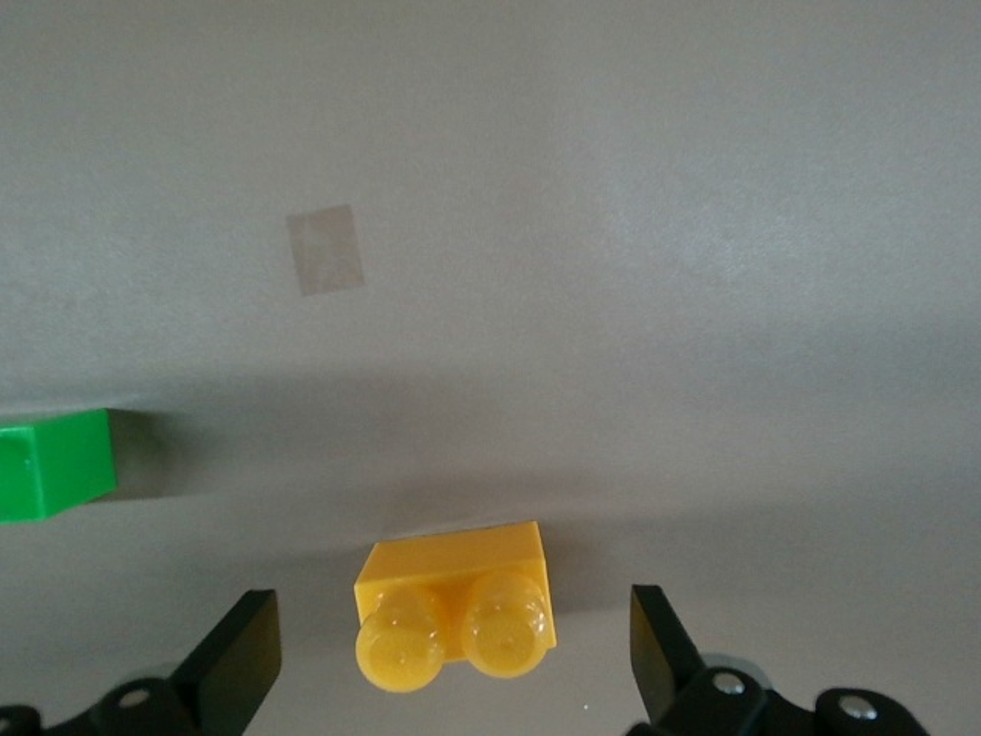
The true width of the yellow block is 0.059m.
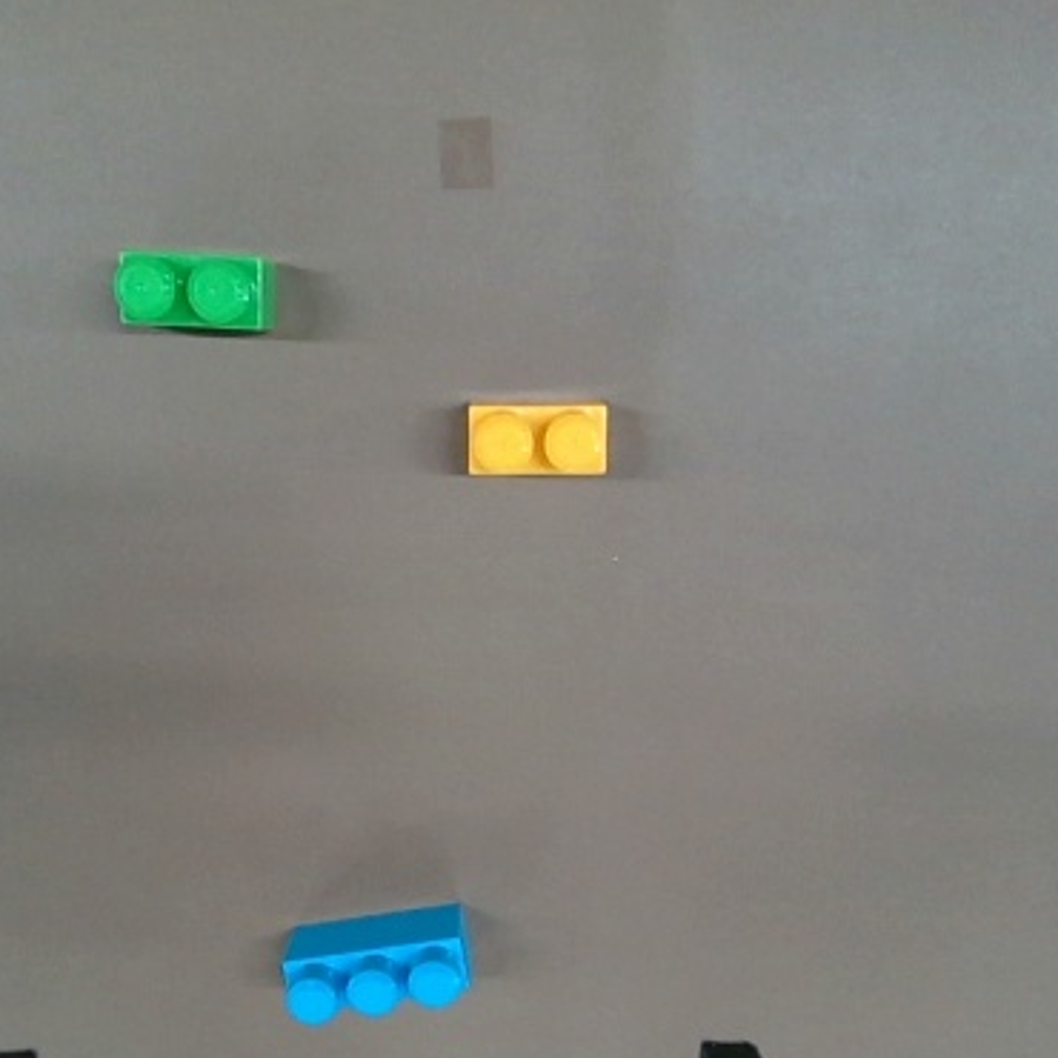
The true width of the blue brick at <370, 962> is 0.053m.
